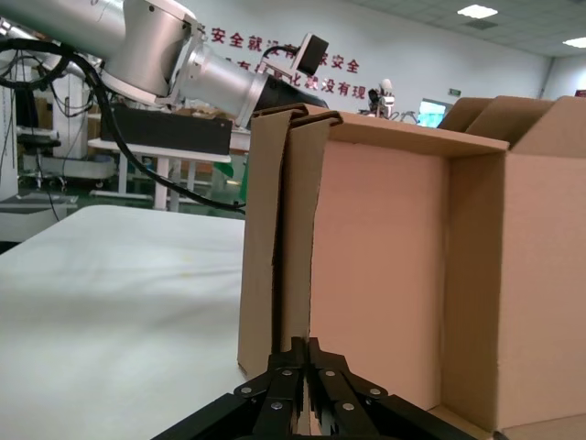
| estimated depth of pixel 507,352 (metres) | 0.25 |
| distance from camera to the box at 385,258 (metres) | 0.26 |
| Euclidean pixel 397,311–the box at 385,258 (metres) | 0.04 |
| pixel 499,237 distance from viewpoint (metres) | 0.25 |
